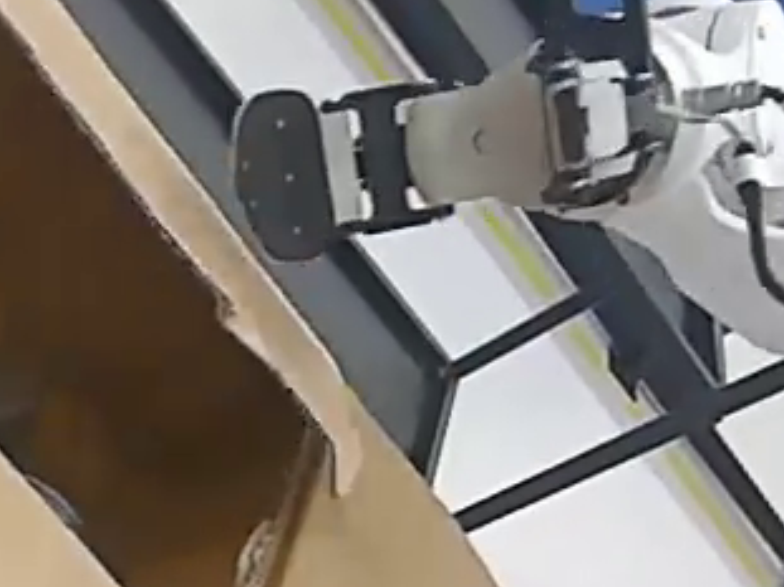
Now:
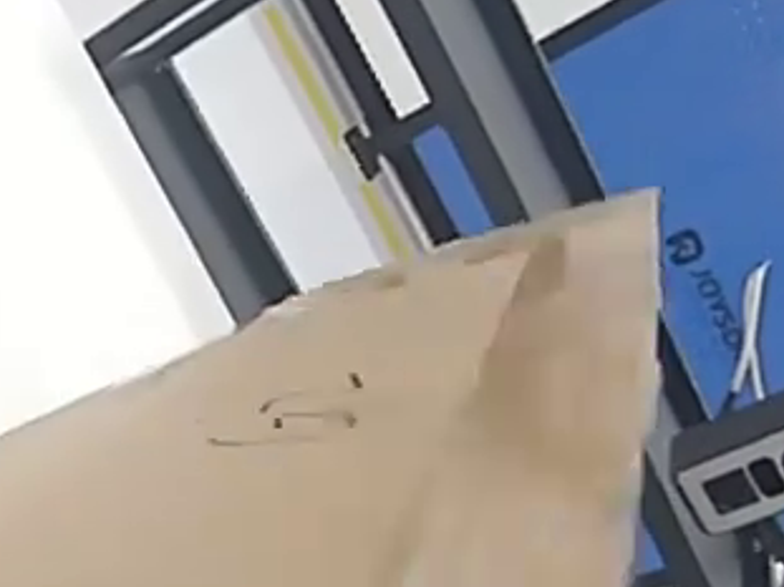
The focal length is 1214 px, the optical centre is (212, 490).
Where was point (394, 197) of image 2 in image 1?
[355, 3]
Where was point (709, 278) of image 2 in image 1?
hidden
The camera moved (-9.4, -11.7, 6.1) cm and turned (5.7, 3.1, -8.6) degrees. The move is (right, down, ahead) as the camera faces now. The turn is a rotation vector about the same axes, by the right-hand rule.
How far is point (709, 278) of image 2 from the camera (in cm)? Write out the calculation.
In image 1: hidden, so can't triangulate
Estimated depth ≈ 293.0 cm
